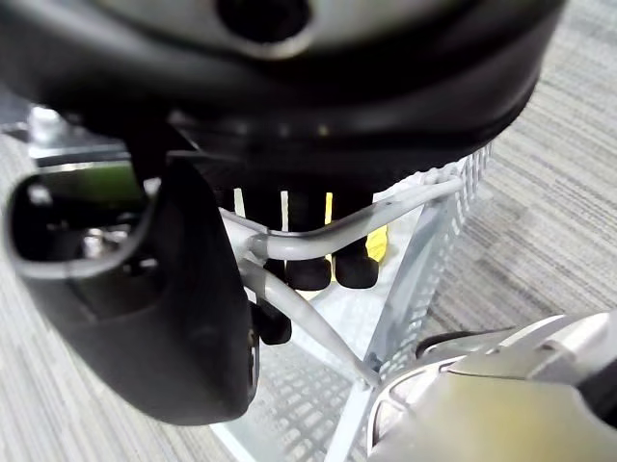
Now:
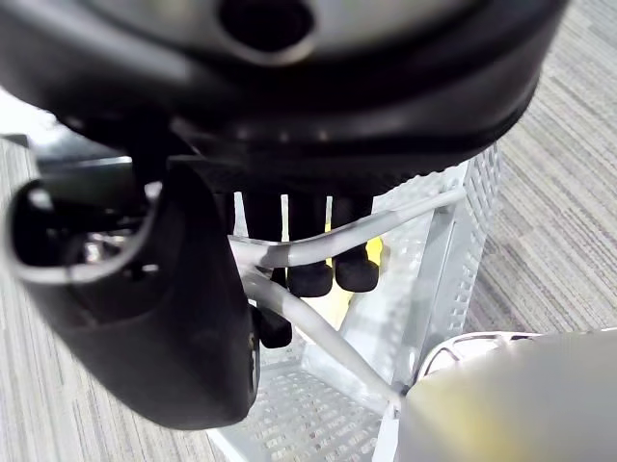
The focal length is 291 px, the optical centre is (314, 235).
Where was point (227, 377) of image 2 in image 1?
on the gripper
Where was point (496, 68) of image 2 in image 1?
on the gripper
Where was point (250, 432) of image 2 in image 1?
out of view
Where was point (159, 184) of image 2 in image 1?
on the gripper
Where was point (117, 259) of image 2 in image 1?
on the gripper
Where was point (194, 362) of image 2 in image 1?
on the gripper
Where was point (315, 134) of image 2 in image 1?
on the gripper
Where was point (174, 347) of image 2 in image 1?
on the gripper
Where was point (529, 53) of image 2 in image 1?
on the gripper
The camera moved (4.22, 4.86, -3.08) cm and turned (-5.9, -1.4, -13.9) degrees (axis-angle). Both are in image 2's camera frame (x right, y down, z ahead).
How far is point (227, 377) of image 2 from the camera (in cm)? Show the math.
Same point in image 1: it moves with the camera, so can't triangulate
Estimated depth ~ 6.8 cm
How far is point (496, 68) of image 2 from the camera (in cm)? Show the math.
Same point in image 1: it moves with the camera, so can't triangulate
Estimated depth ~ 4.8 cm
